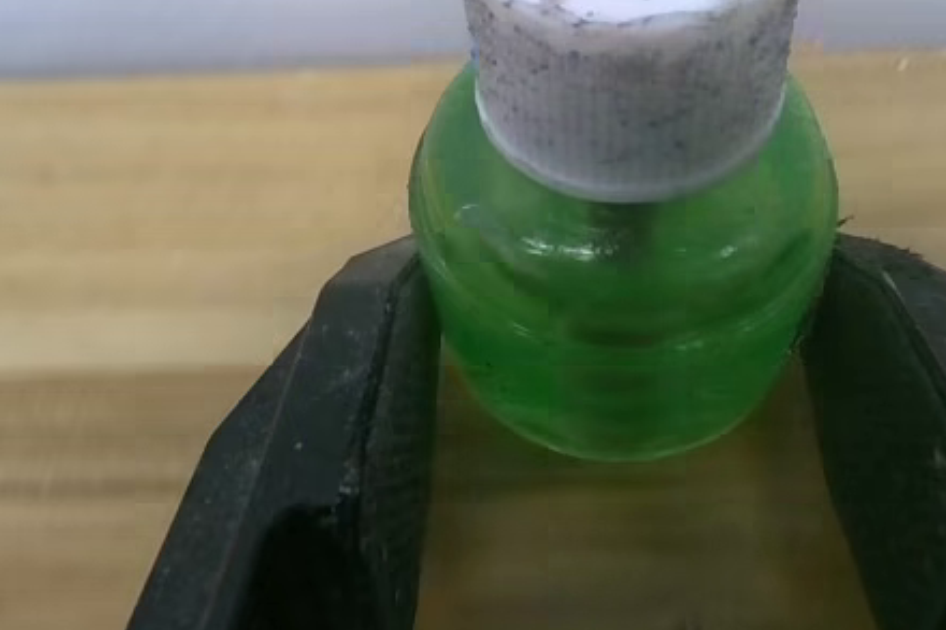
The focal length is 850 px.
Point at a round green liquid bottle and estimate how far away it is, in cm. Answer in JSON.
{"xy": [618, 332], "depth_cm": 7.0}
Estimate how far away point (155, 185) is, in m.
0.13
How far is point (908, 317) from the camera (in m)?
0.07
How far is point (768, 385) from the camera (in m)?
0.08
